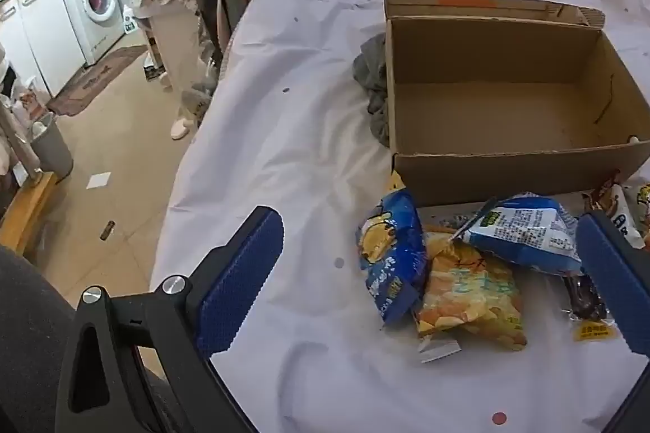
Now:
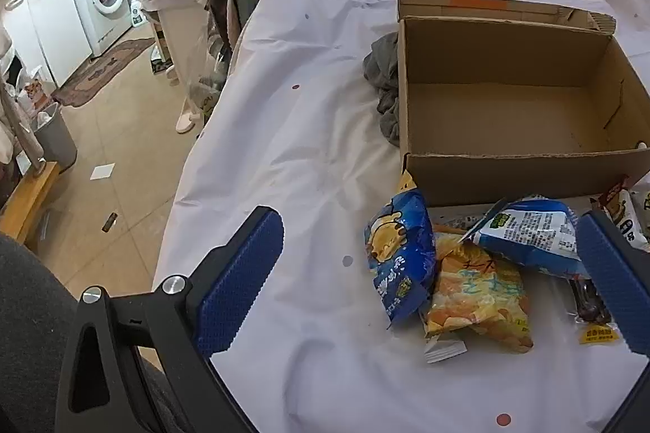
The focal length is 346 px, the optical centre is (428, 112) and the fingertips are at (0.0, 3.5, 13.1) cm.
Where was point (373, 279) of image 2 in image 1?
[364, 280]
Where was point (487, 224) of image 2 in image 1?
[477, 223]
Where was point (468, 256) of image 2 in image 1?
[458, 255]
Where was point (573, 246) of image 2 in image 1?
[566, 243]
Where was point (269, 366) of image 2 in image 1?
[264, 369]
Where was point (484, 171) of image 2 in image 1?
[473, 169]
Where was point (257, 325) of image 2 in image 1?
[253, 328]
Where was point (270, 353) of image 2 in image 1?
[265, 355]
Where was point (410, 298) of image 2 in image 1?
[401, 299]
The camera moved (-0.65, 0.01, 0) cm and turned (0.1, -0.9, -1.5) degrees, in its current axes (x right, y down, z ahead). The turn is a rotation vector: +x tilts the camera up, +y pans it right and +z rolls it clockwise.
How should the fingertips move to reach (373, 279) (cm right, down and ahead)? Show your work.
Match in image 1: (364, 280)
Lens distortion: too large to triangulate
Estimated depth ≈ 26.5 cm
Right of the camera ≈ -4.7 cm
Down from the camera ≈ 14.1 cm
Offset = (right, down, depth) − fingertips = (-4.7, 14.1, 26.5) − (0.0, 3.5, 13.1) = (-4.7, 10.6, 13.4) cm
Is that point where the fingertips would close? no
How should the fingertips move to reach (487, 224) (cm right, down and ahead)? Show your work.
Match in image 1: (477, 223)
Lens distortion: small
Corrected for the turn = (477, 223) rotated by (-0.1, 0.9, 1.5) degrees = (480, 225)
Parallax in x = 480 − 487 = -7 px, too small to triangulate
Estimated depth ≈ 25.2 cm
Right of the camera ≈ 4.5 cm
Down from the camera ≈ 8.6 cm
Offset = (right, down, depth) − fingertips = (4.5, 8.6, 25.2) − (0.0, 3.5, 13.1) = (4.5, 5.1, 12.1) cm
Is that point where the fingertips would close? no
